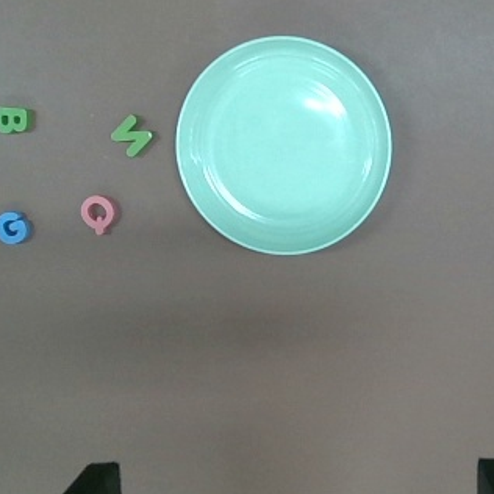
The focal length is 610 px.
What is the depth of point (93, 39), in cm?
56.6
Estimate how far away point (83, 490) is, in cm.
13.2
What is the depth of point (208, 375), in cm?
62.7
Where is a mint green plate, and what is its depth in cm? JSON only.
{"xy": [282, 132], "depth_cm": 57.3}
